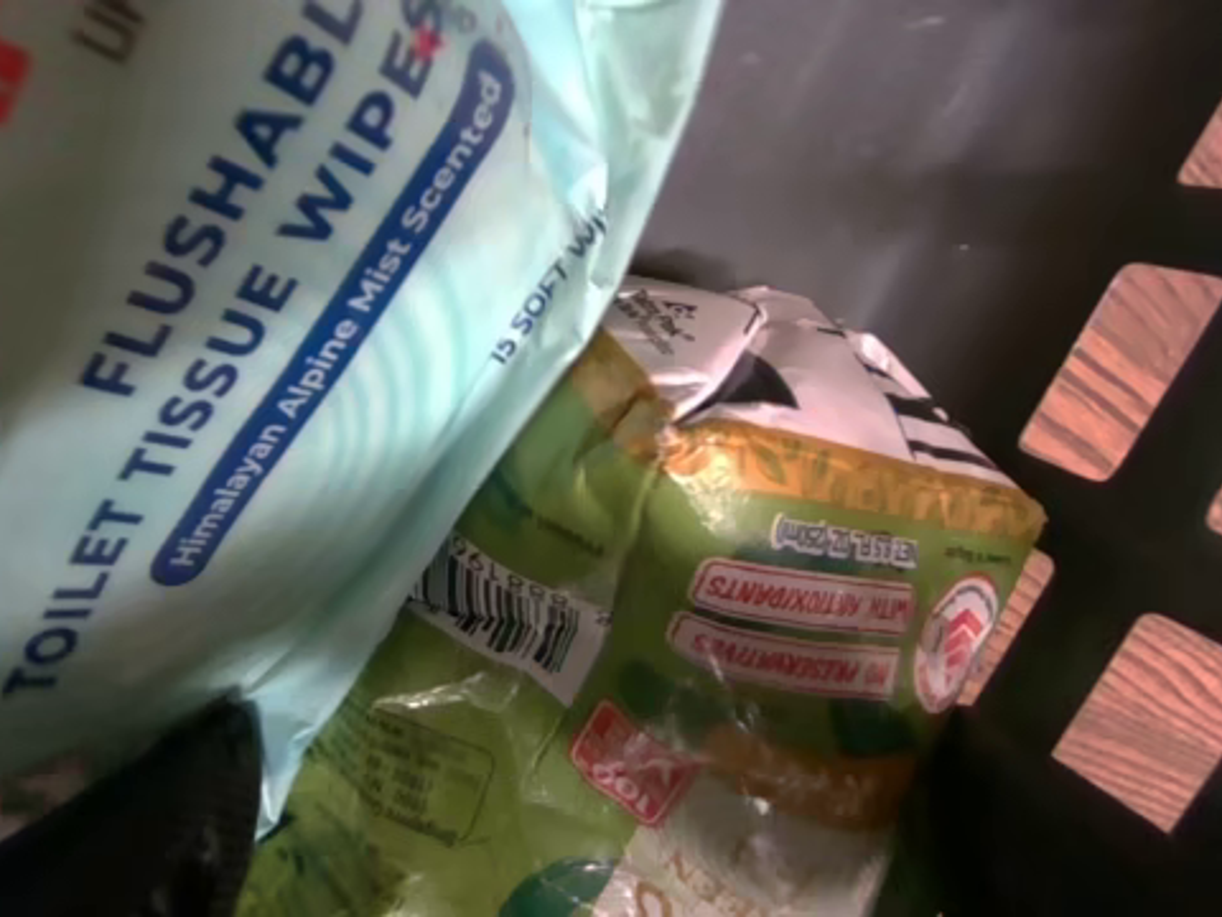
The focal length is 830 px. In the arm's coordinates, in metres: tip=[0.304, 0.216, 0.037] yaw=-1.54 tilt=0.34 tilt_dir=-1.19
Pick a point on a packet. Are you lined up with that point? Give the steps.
Packet: pixel (627, 737)
Spot straight below the gripper: (568, 753)
Offset right in the picture: about 0.000 m
Offset up in the picture: about 0.014 m
Picture right, in the arm's axes = (cos(yaw), sin(yaw)) = (cos(-1.54), sin(-1.54)) = (0.031, -1.000)
Picture up, in the arm's axes = (-sin(yaw), cos(yaw)) = (1.000, 0.031)
Move = offset right * picture right + offset up * picture up = 0.000 * (0.031, -1.000) + 0.014 * (1.000, 0.031) = (0.014, 0.000) m
Goal = tip + move = (0.304, 0.216) + (0.014, 0.000) = (0.318, 0.216) m
Length of the move = sqrt(0.014^2 + 0.000^2) = 0.014 m
Lined up (within 0.02 m)? 0.014 < 0.02, so yes
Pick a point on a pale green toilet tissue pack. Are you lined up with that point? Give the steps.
Pale green toilet tissue pack: pixel (197, 250)
Spot straight below the gripper: (568, 753)
Offset right in the picture: about -0.031 m
Offset up in the picture: about 0.058 m
Picture right, in the arm's axes = (cos(yaw), sin(yaw)) = (cos(-1.54), sin(-1.54)) = (0.031, -1.000)
Picture up, in the arm's axes = (-sin(yaw), cos(yaw)) = (1.000, 0.031)
Move = offset right * picture right + offset up * picture up = -0.031 * (0.031, -1.000) + 0.058 * (1.000, 0.031) = (0.057, 0.033) m
Goal = tip + move = (0.304, 0.216) + (0.057, 0.033) = (0.361, 0.249) m
Length of the move = sqrt(0.057^2 + 0.033^2) = 0.066 m
Lined up (within 0.02 m)? 0.066 >= 0.02, so no
